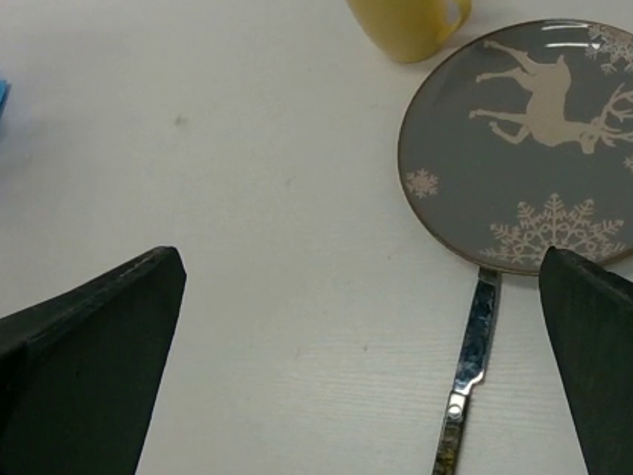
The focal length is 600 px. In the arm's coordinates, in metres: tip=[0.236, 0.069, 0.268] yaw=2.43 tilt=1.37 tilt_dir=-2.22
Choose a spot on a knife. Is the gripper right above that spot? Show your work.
Knife: pixel (478, 333)
Spot straight below the gripper: (504, 405)
Gap right in the picture ≈ -0.011 m
Gap up in the picture ≈ 0.046 m
Picture right, in the arm's axes = (cos(yaw), sin(yaw)) = (cos(2.43), sin(2.43)) = (-0.757, 0.653)
Picture up, in the arm's axes = (-sin(yaw), cos(yaw)) = (-0.653, -0.757)
Move = gap right × picture right + gap up × picture up = -0.011 × (-0.757, 0.653) + 0.046 × (-0.653, -0.757) = (-0.022, -0.042) m
Target = tip + move = (0.236, 0.069) + (-0.022, -0.042) = (0.214, 0.027) m
Distance to move = √((-0.022)² + (-0.042)²) = 0.047 m
Lined up (within 0.02 m)? 0.047 ≥ 0.02, so no
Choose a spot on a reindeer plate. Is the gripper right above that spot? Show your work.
Reindeer plate: pixel (556, 132)
Spot straight below the gripper: (504, 405)
Gap right in the picture ≈ 0.060 m
Gap up in the picture ≈ 0.185 m
Picture right, in the arm's axes = (cos(yaw), sin(yaw)) = (cos(2.43), sin(2.43)) = (-0.757, 0.653)
Picture up, in the arm's axes = (-sin(yaw), cos(yaw)) = (-0.653, -0.757)
Move = gap right × picture right + gap up × picture up = 0.060 × (-0.757, 0.653) + 0.185 × (-0.653, -0.757) = (-0.166, -0.101) m
Target = tip + move = (0.236, 0.069) + (-0.166, -0.101) = (0.070, -0.032) m
Distance to move = √((-0.166)² + (-0.101)²) = 0.194 m
Lined up (within 0.02 m)? 0.194 ≥ 0.02, so no
